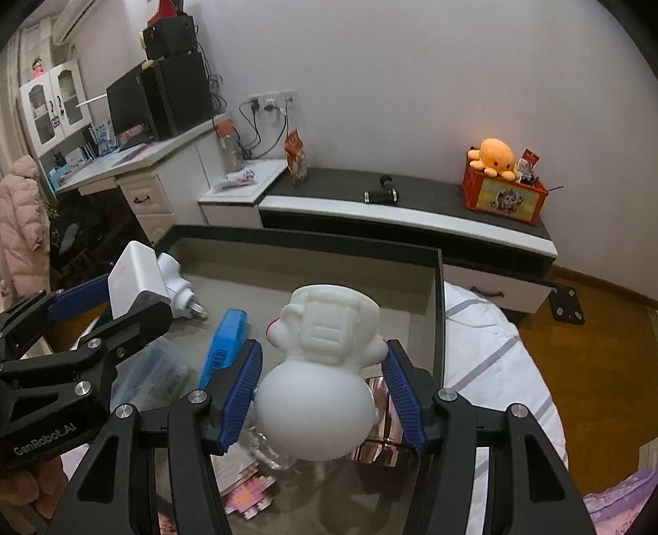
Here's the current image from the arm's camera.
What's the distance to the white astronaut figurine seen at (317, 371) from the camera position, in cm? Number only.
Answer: 8.7
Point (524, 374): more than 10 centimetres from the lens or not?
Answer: yes
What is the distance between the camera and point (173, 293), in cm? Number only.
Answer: 21.0
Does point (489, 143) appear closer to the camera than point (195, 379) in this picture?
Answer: no
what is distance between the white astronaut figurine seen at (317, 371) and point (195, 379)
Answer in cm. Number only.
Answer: 15.7
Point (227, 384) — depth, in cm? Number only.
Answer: 7.8
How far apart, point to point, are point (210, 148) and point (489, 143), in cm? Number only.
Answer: 115.6
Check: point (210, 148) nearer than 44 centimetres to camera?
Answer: no
